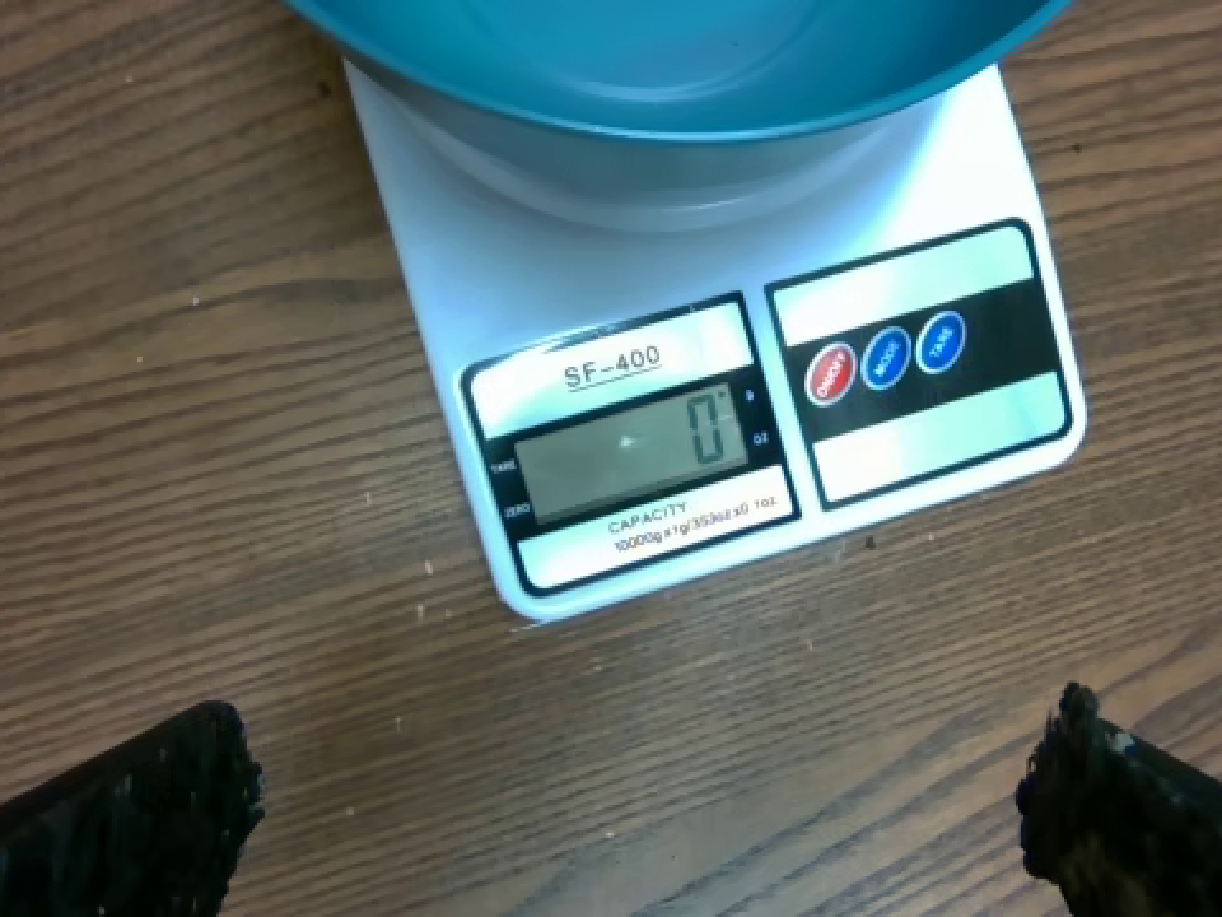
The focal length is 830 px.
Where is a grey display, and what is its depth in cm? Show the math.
Position in the image: (653, 447)
Endpoints: (527, 483), (737, 422)
Size in the image = sqrt((737 - 527)**2 + (483 - 422)**2) = 219 px
Physical size ~ 5.1 cm
Depth = focal length * physical size / size in the image = 830 * 5.1 / 219 = 19.3 cm
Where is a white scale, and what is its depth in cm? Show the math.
Position in the image: (739, 385)
Endpoints: (428, 351), (1033, 181)
Size in the image = sqrt((1033 - 428)**2 + (351 - 181)**2) = 628 px
Physical size ~ 15.2 cm
Depth = focal length * physical size / size in the image = 830 * 15.2 / 628 = 20.1 cm
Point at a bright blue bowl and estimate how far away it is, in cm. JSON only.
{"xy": [683, 72], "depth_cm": 19.3}
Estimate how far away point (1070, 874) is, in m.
0.092
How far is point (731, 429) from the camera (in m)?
0.197
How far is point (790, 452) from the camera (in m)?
0.199
